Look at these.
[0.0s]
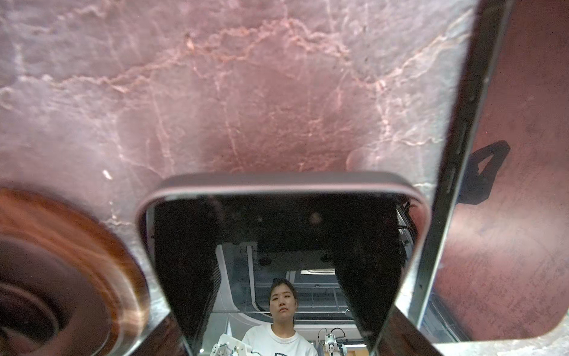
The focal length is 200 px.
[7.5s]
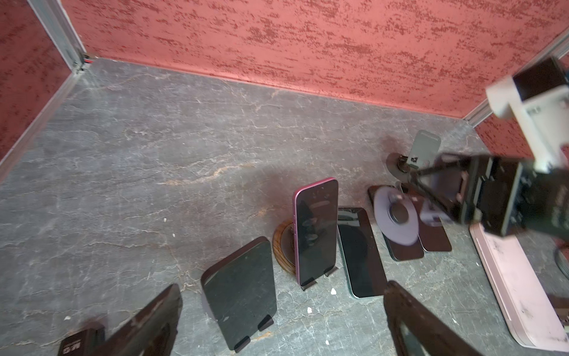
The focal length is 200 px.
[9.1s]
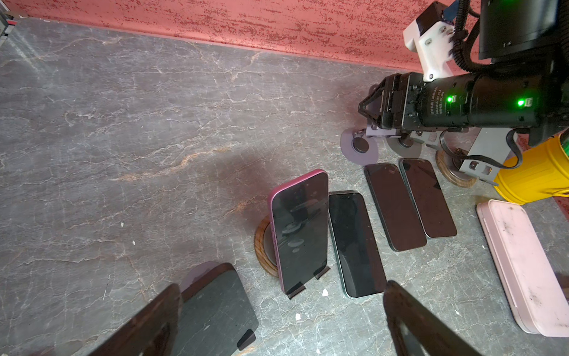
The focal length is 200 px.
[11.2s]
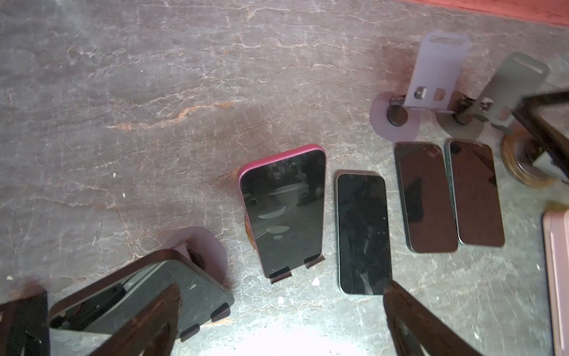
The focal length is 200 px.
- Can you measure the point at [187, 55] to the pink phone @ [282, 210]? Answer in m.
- 0.289m
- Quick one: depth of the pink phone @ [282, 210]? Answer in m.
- 0.175m
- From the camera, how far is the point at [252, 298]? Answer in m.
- 0.248m
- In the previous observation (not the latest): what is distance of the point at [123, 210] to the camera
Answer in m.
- 0.277m
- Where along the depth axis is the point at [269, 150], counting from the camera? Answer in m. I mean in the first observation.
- 0.074m
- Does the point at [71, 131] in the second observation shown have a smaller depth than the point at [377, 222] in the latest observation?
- no
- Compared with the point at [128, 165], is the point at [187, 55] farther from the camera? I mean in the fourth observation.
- yes
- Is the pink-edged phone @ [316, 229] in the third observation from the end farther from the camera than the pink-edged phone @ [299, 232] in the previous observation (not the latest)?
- yes
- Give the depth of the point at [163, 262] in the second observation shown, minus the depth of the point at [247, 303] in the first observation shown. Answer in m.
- 0.214m
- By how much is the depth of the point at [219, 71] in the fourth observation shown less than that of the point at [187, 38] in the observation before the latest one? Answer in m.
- 0.121m
